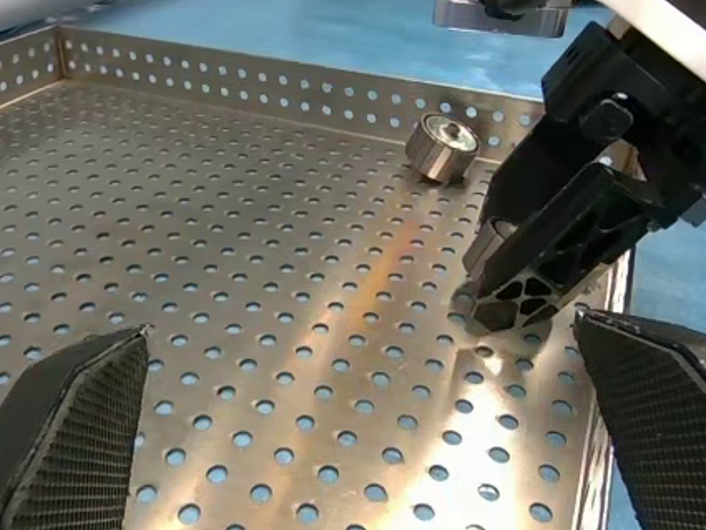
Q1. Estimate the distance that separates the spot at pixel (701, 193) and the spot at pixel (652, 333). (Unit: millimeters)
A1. About 135 mm, straight-line.

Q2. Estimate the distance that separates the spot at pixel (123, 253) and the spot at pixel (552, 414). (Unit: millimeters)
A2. About 193 mm, straight-line.

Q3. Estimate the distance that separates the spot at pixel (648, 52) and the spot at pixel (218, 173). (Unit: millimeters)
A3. About 233 mm, straight-line.

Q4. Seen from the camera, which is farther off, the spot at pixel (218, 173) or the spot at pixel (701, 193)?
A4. The spot at pixel (218, 173), by depth.

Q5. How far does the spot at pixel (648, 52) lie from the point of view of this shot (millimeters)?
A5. I'd say 193 mm.

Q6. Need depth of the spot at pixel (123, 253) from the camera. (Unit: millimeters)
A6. The camera is 294 mm from the spot at pixel (123, 253).

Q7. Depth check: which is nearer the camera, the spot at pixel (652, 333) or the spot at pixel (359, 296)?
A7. Pretty sure it's the spot at pixel (652, 333).

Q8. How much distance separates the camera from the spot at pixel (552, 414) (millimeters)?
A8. 232 mm from the camera.

